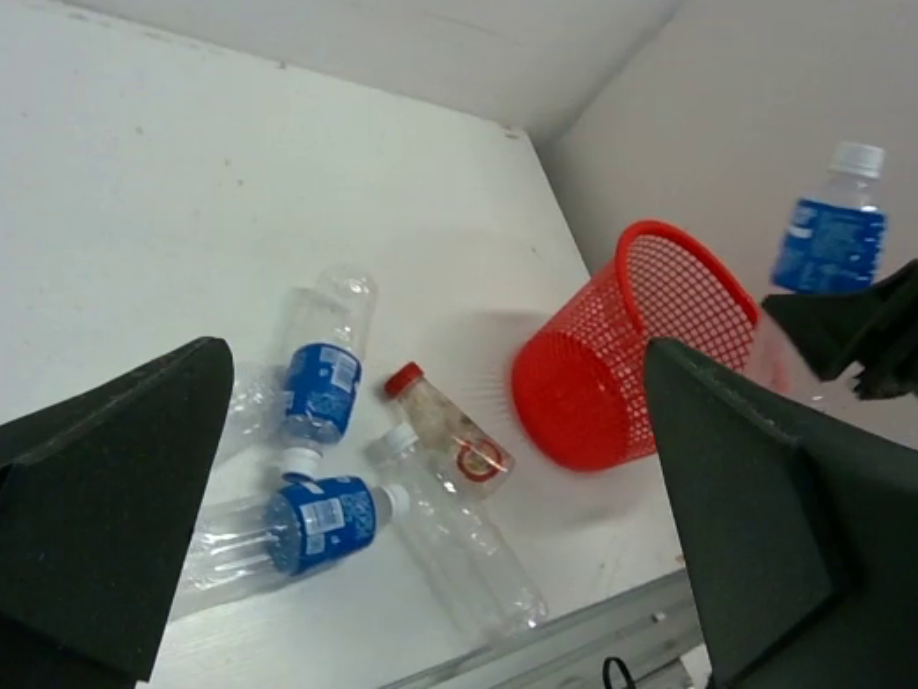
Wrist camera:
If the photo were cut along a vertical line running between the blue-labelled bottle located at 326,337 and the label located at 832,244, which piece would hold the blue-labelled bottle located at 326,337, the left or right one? left
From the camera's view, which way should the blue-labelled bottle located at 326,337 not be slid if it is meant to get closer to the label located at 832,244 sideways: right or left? left
